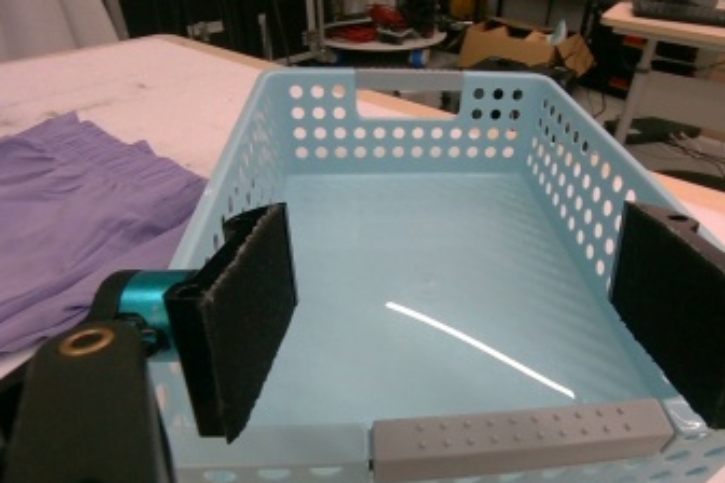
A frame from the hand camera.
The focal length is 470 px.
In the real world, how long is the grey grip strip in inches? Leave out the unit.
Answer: 3
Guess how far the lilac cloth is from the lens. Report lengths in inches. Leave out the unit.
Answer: 11
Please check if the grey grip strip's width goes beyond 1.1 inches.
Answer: No.
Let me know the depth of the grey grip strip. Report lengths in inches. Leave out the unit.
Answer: 5
